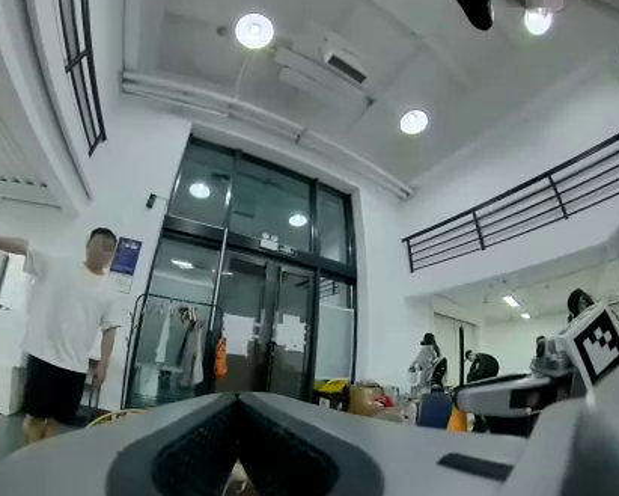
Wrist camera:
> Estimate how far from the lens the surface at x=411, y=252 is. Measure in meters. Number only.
5.17
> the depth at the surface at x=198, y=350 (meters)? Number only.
1.94
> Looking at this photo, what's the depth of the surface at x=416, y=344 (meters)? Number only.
4.59
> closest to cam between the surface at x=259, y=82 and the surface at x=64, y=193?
surface at x=64, y=193
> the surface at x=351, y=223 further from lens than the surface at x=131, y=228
Yep.
